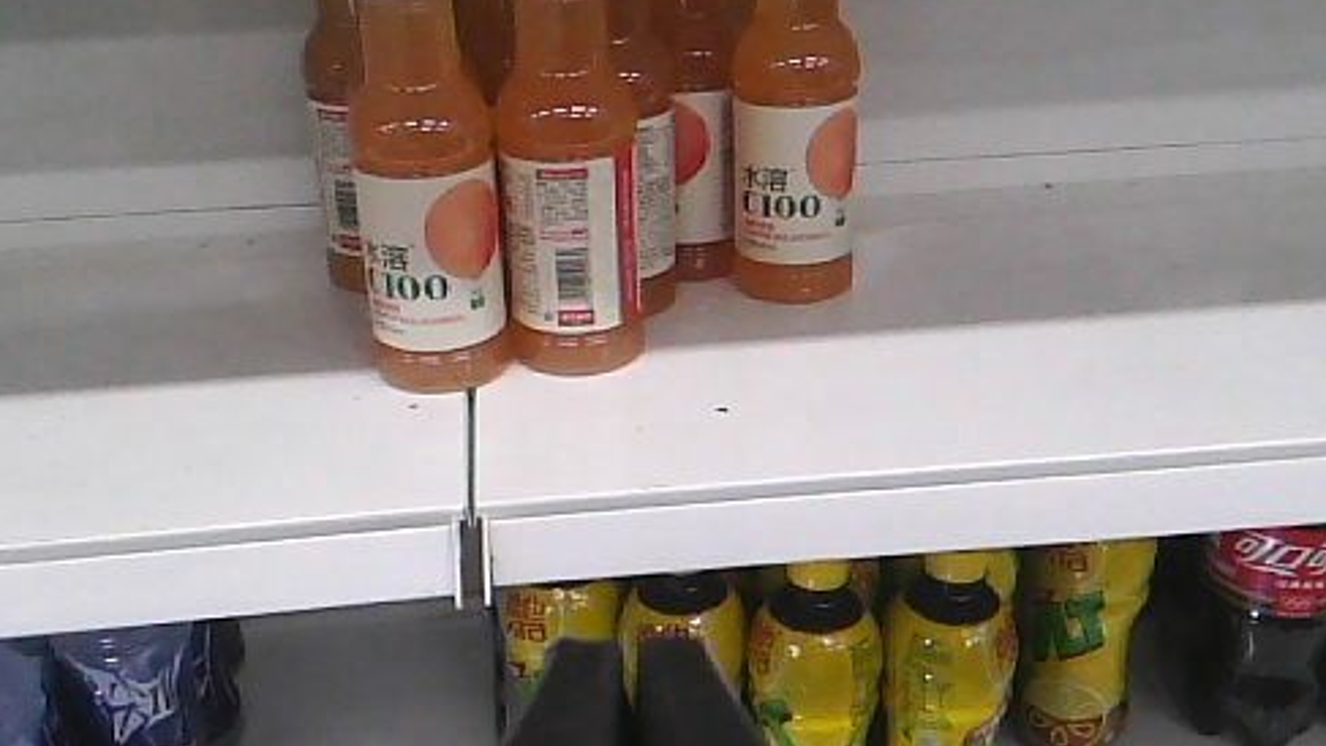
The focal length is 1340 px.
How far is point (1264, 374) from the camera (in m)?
0.614
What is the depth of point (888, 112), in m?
0.834
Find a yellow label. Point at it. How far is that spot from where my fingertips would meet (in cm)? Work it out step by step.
Where the fingertips would meet: at (630, 738), depth ≈ 12.0 cm
Yellow label: at (943, 668), depth ≈ 66.6 cm
Forward = object depth - fingertip depth = 66.6 - 12.0 = 54.6 cm
Right of the fingertips ≈ 15.5 cm
Down from the fingertips ≈ 10.1 cm
Total distance = √(forward² + right² + down²) = √(54.6² + 15.5² + 10.1²) = 57.6 cm
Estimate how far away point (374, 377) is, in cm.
64.0
